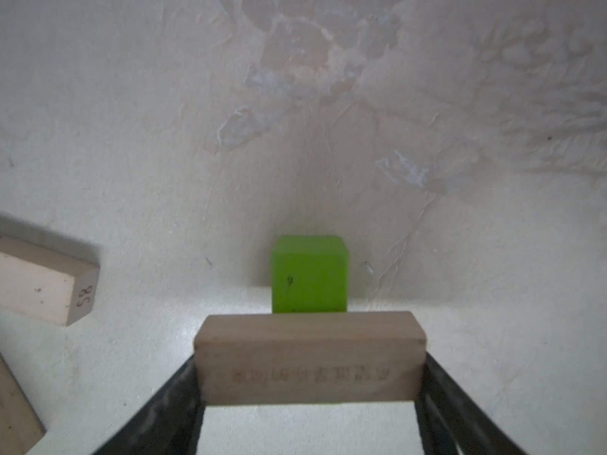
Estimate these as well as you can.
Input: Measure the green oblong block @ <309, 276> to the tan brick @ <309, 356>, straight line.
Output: 26 mm
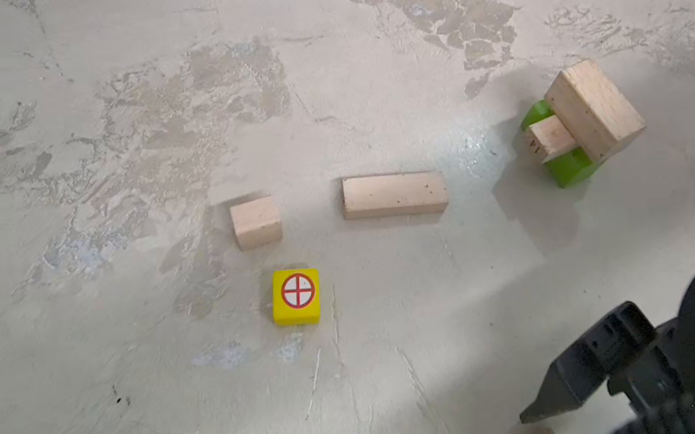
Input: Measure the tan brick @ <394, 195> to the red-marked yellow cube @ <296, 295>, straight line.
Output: 97 mm
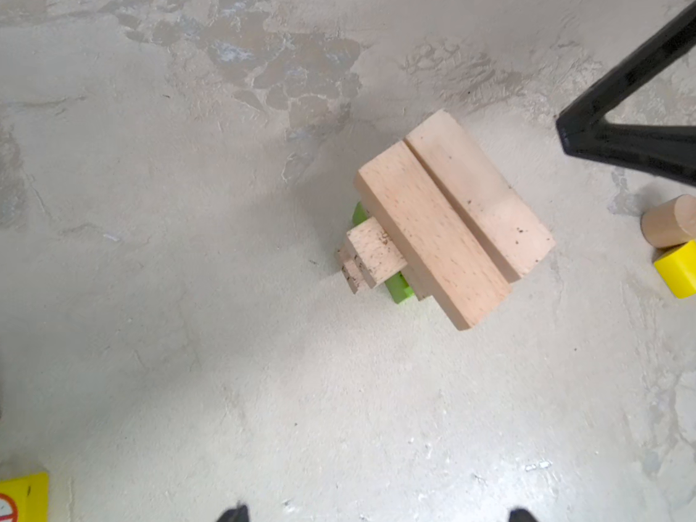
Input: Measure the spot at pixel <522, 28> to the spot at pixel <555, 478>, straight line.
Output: 314 mm
